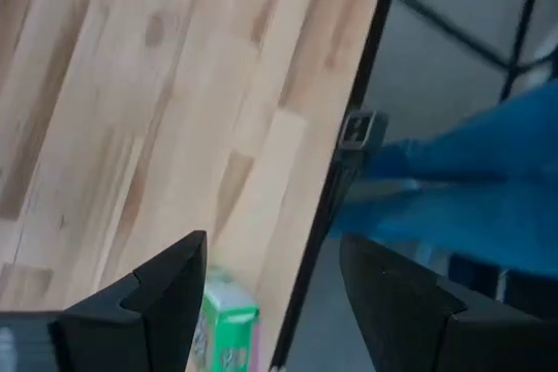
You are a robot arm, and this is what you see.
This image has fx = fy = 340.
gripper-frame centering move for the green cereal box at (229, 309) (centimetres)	2.5 to the left, then 13.1 down
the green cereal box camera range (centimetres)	27.4
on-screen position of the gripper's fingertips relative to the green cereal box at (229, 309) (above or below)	above
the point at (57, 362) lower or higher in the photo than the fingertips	lower
